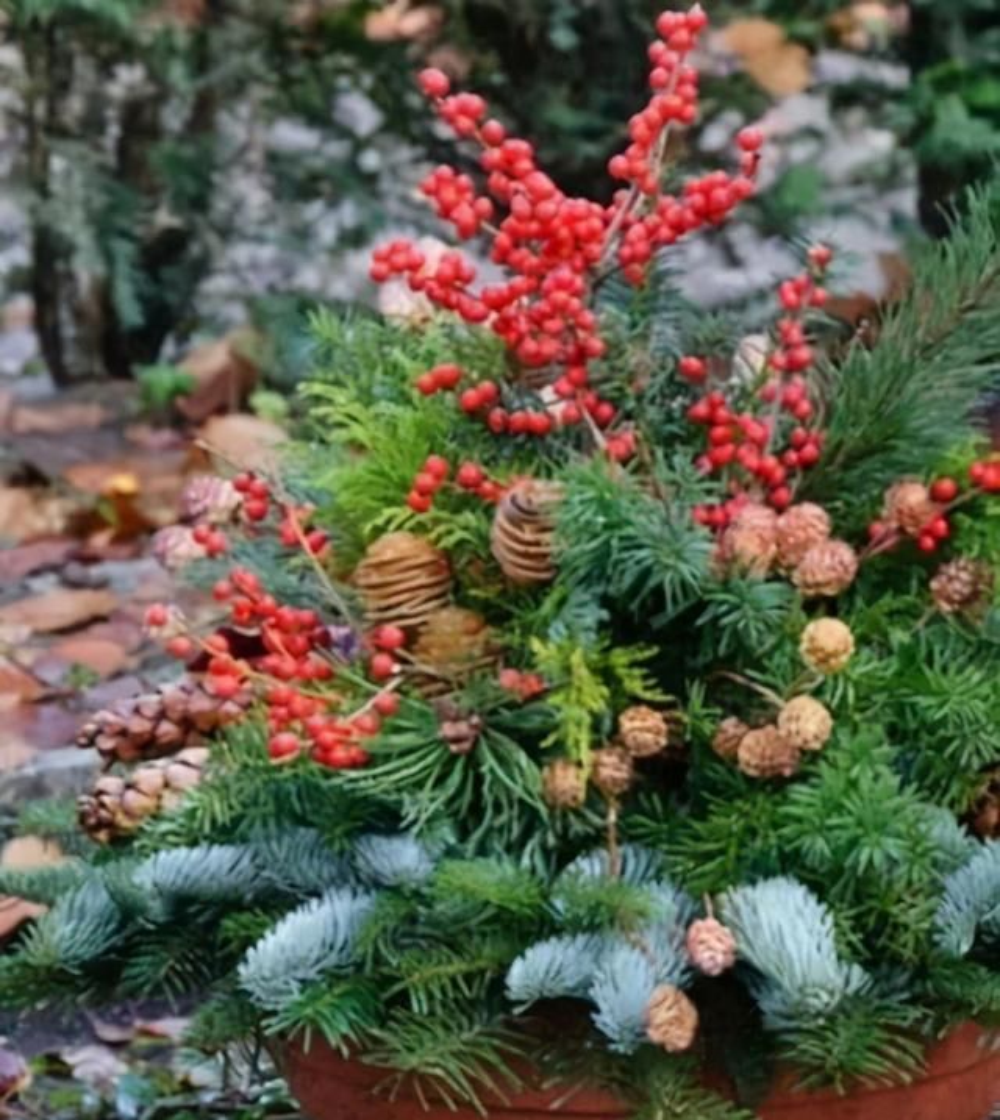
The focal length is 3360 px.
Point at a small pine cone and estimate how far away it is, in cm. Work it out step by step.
Position in the image: (138, 795)
Opposite edges: (82, 827), (207, 758)
Span in the image = √((207 - 82)² + (827 - 758)²) = 143 px
Real span ≈ 7.7 cm
Depth = focal length × real span / span in the image = 3360 × 7.7 / 143 = 180.9 cm
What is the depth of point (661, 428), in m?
1.773
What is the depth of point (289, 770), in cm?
171.8
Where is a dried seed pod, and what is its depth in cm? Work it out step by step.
Position in the image: (527, 531)
Opposite edges: (521, 581), (532, 478)
Span in the image = √((532 - 521)² + (581 - 478)²) = 104 px
Real span ≈ 5.2 cm
Depth = focal length × real span / span in the image = 3360 × 5.2 / 104 = 168.0 cm
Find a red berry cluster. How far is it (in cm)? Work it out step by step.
Position in the image: (772, 411)
Opposite edges: (722, 527), (816, 246)
Span in the image = √((816 - 722)² + (527 - 246)²) = 296 px
Real span ≈ 15.4 cm
Depth = focal length × real span / span in the image = 3360 × 15.4 / 296 = 174.8 cm
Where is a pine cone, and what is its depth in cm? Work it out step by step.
Position in the image: (160, 722)
Opposite edges: (77, 744), (250, 699)
Span in the image = √((250 - 77)² + (744 - 699)²) = 179 px
Real span ≈ 10.2 cm
Depth = focal length × real span / span in the image = 3360 × 10.2 / 179 = 191.5 cm
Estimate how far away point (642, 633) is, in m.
1.719
